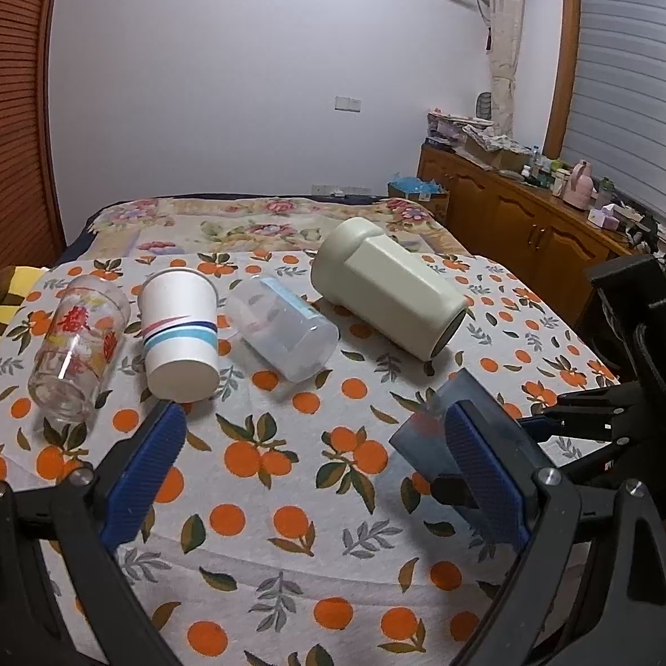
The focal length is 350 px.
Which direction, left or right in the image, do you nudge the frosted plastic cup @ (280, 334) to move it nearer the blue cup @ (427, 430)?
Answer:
right
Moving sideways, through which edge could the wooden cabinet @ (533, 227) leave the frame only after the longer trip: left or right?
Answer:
left
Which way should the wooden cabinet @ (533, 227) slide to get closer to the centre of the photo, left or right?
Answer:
left
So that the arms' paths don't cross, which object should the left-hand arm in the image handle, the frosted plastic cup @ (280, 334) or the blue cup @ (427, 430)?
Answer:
the frosted plastic cup
